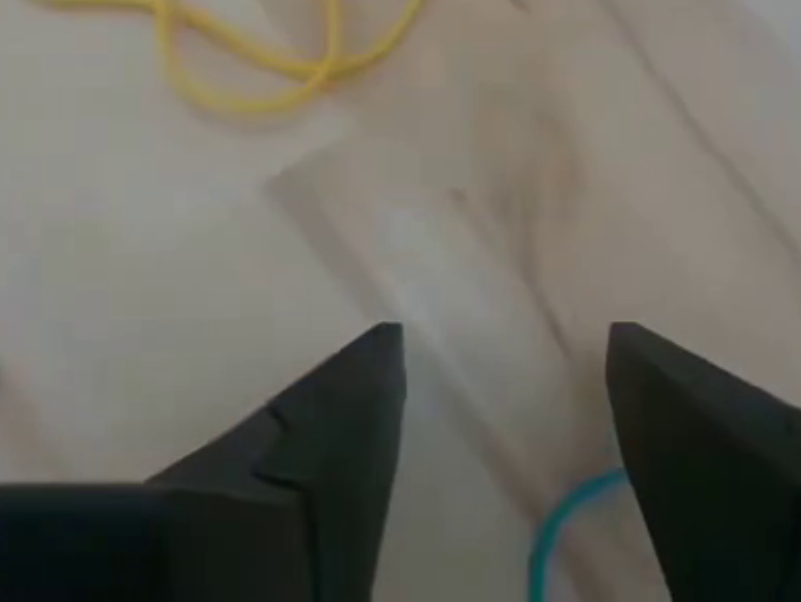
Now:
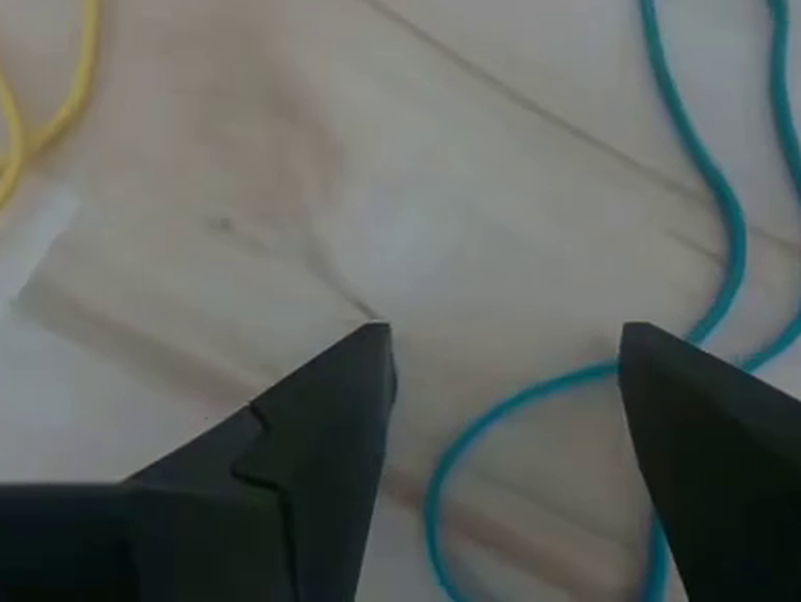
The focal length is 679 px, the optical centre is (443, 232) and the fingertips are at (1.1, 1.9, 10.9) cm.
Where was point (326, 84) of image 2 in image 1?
[588, 120]
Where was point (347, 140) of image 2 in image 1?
[589, 172]
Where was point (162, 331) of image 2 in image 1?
[374, 262]
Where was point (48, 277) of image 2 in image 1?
[301, 174]
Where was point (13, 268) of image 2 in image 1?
[276, 156]
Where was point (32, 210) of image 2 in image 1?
[311, 117]
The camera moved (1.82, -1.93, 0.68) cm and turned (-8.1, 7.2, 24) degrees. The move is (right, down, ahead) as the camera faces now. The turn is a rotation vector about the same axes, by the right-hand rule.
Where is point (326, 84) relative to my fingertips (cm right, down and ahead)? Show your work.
In image 1: (588, 120)
Lens distortion: small
Corrected for the turn = (588, 120) rotated by (8.1, -7.2, -24) degrees = (428, -10)
Parallax in x = 428 - 326 = 102 px
Pixels from centre = 428 - 443 = -15 px
Depth = (focal length × move right - pixels from centre × move ahead) / parallax = (679 × 1.82 - (-15) × 0.68) / 102 = (1235.78 - (-10.2)) / 102 = 1245.98 / 102 = 12.2 cm
Right of the camera = (x - centre x) × depth / focal length = (326 - 443) × 12.2 / 679 = -2.1 cm
Down from the camera = (y - centre y) × depth / focal length = (84 - 232) × 12.2 / 679 = -2.7 cm
Offset = (right, down, depth) - fingertips = (-2.1, -2.7, 12.2) - (1.1, 1.9, 10.9) = (-3.2, -4.6, 1.3) cm
Between the fingers? no
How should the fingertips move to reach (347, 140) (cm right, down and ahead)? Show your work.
In image 1: (589, 172)
Lens distortion: small
Corrected for the turn = (589, 172) rotated by (8.1, -7.2, -24) degrees = (450, 40)
Parallax in x = 450 - 347 = 103 px
Pixels from centre = 450 - 443 = 7 px
Depth = (focal length × move right - pixels from centre × move ahead) / parallax = (679 × 1.82 - 7 × 0.68) / 103 = (1235.78 - 4.76) / 103 = 1231.02 / 103 = 12.0 cm
Right of the camera = (x - centre x) × depth / focal length = (347 - 443) × 12.0 / 679 = -1.7 cm
Down from the camera = (y - centre y) × depth / focal length = (140 - 232) × 12.0 / 679 = -1.6 cm
Offset = (right, down, depth) - fingertips = (-1.7, -1.6, 12.0) - (1.1, 1.9, 10.9) = (-2.8, -3.5, 1.1) cm
Between the fingers? no
